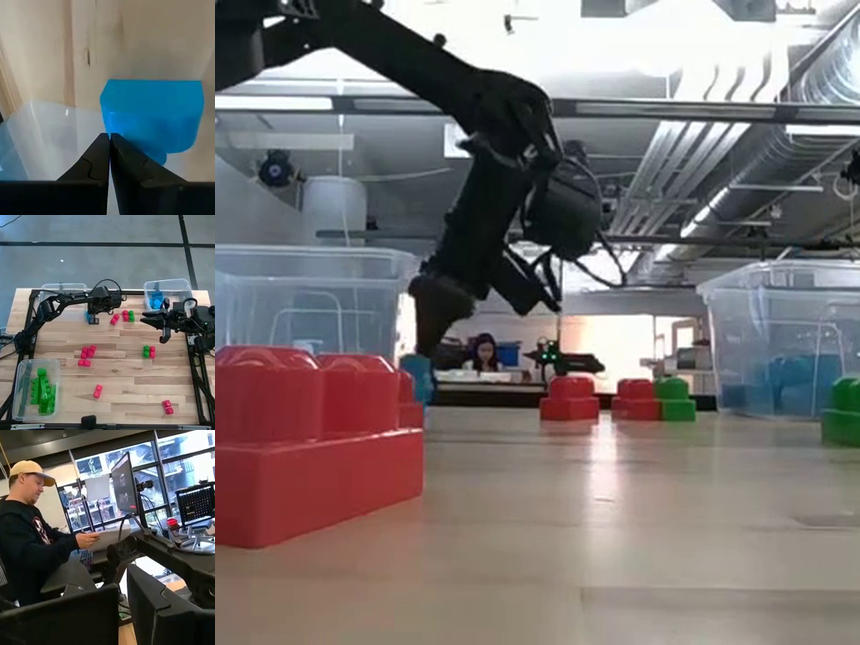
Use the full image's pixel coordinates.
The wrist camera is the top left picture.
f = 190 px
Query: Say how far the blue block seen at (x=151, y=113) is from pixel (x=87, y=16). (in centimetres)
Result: around 7.1 centimetres
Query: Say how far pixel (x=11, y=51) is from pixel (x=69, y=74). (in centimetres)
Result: around 5.3 centimetres
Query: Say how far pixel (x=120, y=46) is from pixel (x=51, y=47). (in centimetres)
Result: around 5.2 centimetres
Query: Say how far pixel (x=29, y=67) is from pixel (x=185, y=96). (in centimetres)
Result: around 12.4 centimetres
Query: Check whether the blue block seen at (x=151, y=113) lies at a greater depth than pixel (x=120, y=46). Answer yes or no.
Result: no
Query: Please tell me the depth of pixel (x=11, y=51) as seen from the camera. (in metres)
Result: around 0.153 metres
